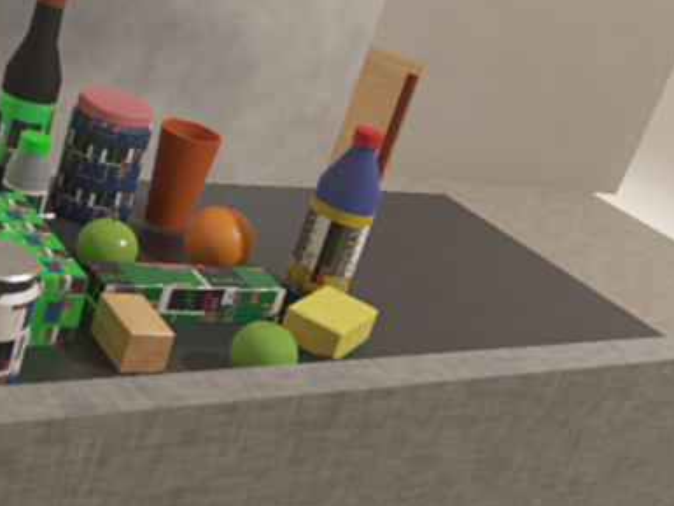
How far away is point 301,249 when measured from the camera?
4.108 ft

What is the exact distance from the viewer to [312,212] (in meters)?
1.24

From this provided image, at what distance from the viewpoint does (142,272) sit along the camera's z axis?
112.5cm

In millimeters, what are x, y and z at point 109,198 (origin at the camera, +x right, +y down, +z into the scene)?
(-243, -58, 1273)

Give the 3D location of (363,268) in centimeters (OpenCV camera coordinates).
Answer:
(3.1, 1.9, 143.9)

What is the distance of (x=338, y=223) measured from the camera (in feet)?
4.02

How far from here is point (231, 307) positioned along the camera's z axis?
1.17 meters

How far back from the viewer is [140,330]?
3.316ft

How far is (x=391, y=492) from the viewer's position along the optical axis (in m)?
0.51

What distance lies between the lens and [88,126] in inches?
48.94

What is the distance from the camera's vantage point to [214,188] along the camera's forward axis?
5.018 feet
